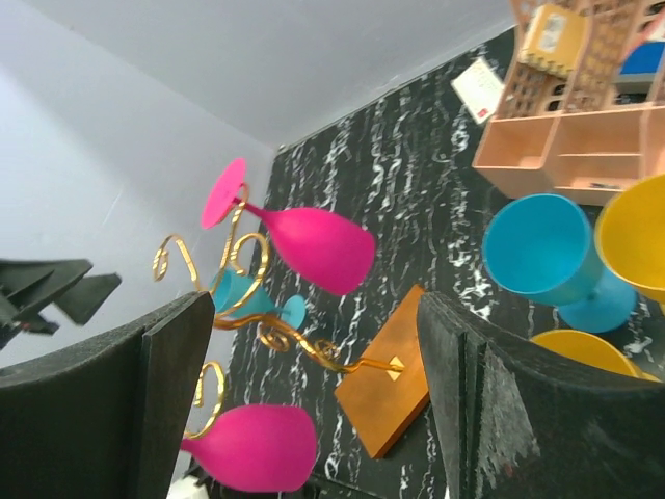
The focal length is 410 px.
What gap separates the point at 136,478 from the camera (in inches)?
3.63

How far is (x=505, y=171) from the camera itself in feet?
1.522

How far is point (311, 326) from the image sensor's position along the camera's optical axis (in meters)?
0.750

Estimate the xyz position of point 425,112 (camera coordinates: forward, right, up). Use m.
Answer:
(0.719, 0.163, 0.248)

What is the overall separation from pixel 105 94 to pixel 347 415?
806mm

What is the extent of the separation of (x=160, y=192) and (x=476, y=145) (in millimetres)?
672

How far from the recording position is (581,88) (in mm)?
445

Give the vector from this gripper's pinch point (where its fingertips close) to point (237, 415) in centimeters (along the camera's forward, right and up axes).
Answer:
(23.7, -8.3, -13.7)

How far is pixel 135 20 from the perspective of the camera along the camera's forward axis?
0.789 metres

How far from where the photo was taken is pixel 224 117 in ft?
3.401

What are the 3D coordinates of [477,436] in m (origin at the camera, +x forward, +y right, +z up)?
(0.093, 0.033, -0.042)

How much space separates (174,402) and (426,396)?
45.1cm

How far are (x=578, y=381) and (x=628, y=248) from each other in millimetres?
301

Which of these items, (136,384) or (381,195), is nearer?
(136,384)

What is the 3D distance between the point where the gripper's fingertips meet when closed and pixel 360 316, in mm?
526

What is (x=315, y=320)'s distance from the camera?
74.6 centimetres

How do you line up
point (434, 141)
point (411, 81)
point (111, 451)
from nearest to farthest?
1. point (111, 451)
2. point (434, 141)
3. point (411, 81)

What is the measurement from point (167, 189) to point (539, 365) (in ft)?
3.131

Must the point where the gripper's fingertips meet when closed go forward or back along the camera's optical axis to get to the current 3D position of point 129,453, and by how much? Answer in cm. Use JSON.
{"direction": "back", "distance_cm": 6.0}

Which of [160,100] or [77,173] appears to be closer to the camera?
[77,173]

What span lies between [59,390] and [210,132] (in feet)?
3.392

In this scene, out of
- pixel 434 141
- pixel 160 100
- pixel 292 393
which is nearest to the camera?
pixel 434 141

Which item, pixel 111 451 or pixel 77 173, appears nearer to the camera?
pixel 111 451

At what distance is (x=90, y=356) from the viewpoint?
8.2cm

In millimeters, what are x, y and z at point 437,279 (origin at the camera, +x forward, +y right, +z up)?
(580, 148, -36)

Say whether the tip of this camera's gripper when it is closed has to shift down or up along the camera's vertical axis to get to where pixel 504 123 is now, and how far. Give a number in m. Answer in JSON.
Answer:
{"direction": "up", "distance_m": 0.171}

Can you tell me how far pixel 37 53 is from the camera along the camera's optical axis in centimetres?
78.2
